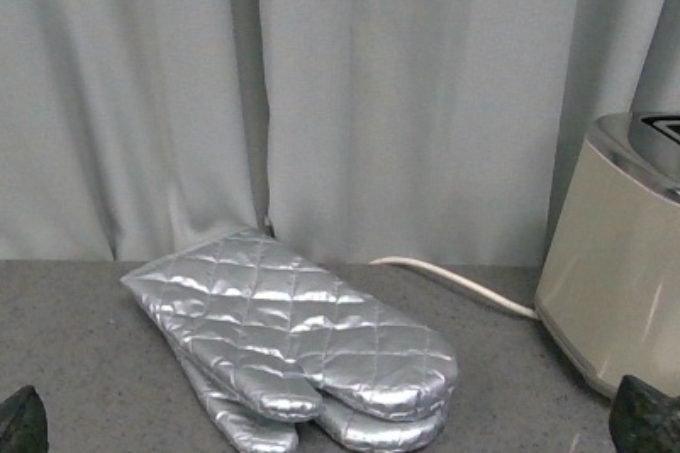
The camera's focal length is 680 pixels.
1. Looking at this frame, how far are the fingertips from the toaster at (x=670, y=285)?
It's 0.428 m.
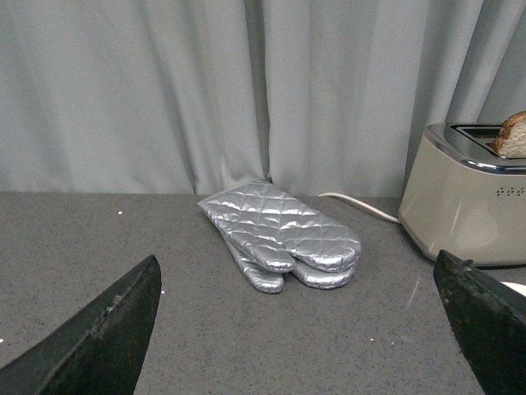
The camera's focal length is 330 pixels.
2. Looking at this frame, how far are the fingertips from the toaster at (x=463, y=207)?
It's 0.429 m.
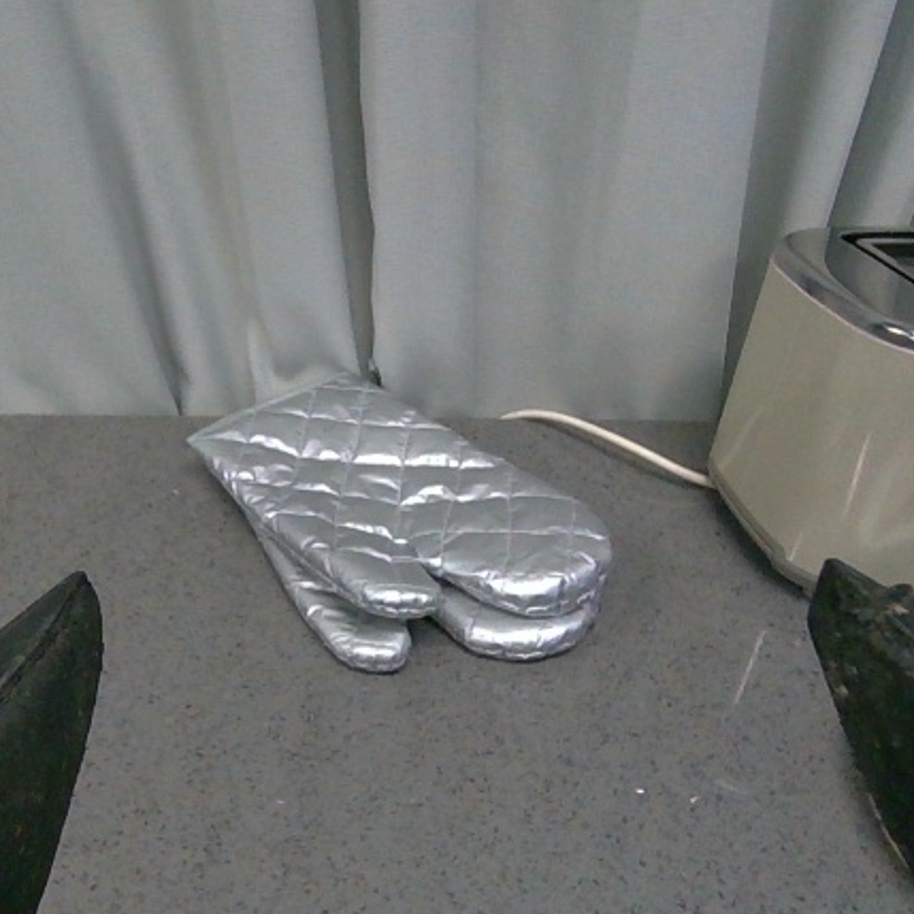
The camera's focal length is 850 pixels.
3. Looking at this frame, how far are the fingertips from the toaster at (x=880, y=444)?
It's 0.425 m.
